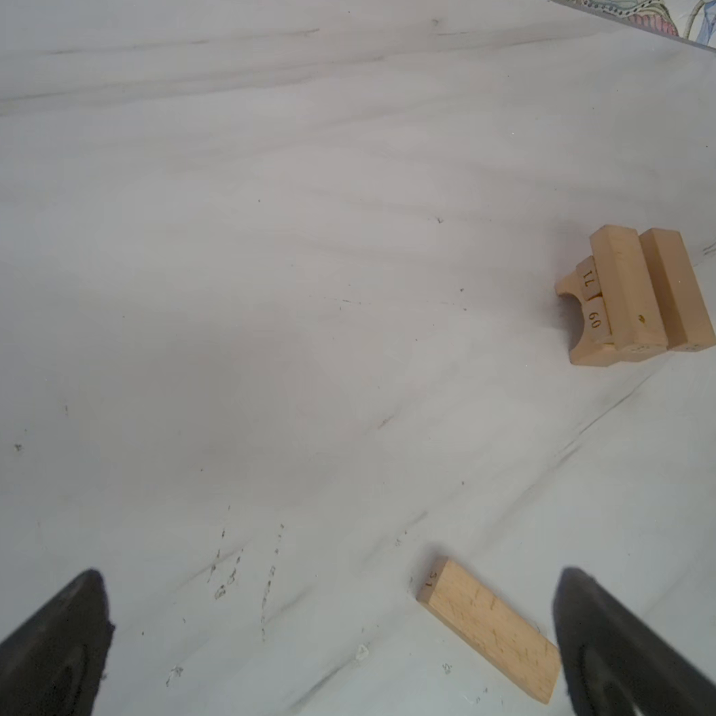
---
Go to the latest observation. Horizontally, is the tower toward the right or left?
right
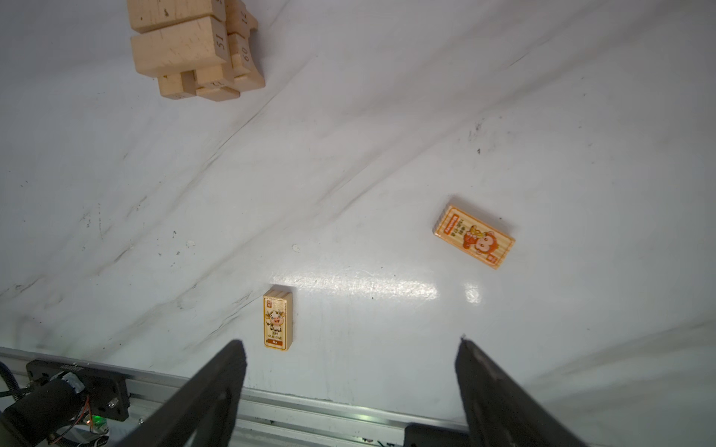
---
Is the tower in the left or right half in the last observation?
left
